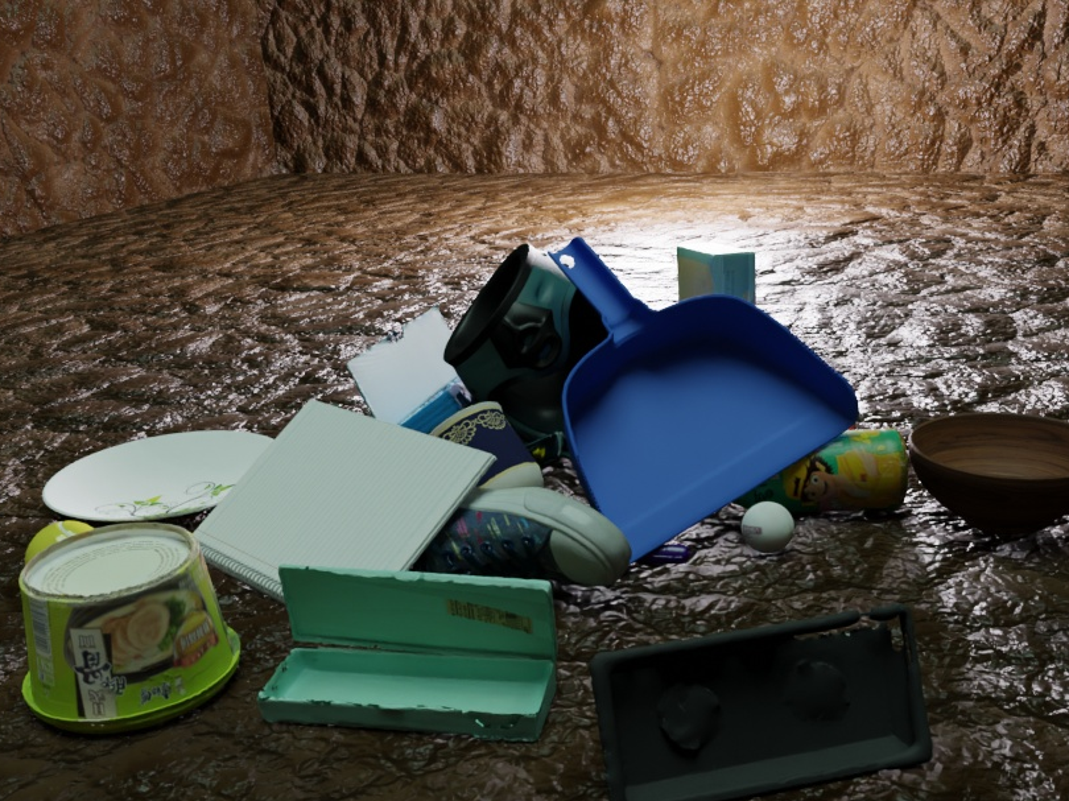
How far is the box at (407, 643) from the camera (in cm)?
77.2
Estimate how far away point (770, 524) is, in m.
0.927
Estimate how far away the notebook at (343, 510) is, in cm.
98.1
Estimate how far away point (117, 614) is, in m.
0.773
